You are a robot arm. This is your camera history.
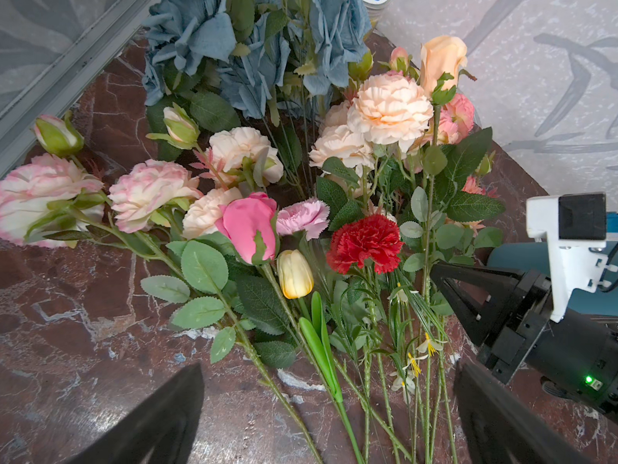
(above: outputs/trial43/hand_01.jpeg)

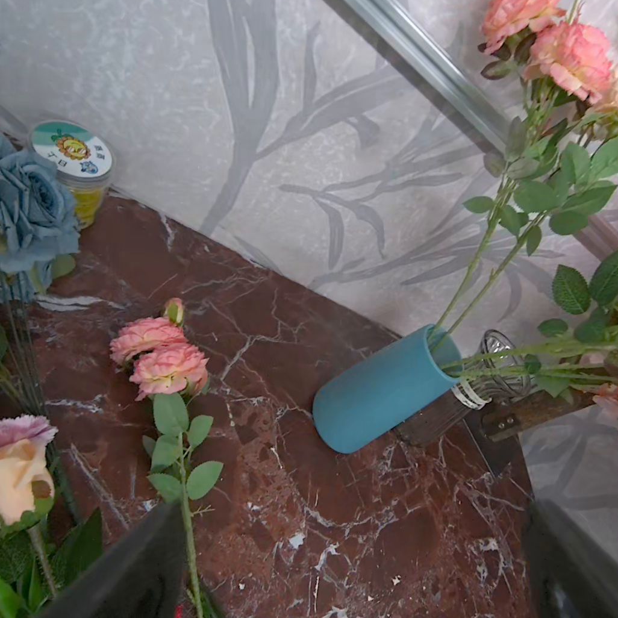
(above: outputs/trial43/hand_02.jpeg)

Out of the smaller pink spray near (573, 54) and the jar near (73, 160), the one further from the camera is the jar.
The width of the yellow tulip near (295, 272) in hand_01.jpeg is 1.2 in.
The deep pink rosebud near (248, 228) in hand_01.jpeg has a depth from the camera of 8.7 in.
